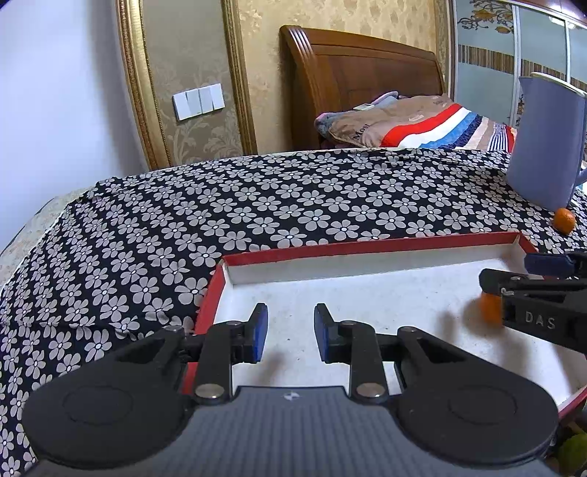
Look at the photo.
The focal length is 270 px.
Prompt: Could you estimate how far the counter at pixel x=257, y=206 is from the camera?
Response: 37.1 cm

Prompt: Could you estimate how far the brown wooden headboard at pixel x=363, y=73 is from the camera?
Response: 117.0 cm

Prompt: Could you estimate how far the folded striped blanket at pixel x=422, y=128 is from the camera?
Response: 99.3 cm

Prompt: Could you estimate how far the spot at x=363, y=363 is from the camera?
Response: 7.3 cm

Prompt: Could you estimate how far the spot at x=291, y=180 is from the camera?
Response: 41.8 cm

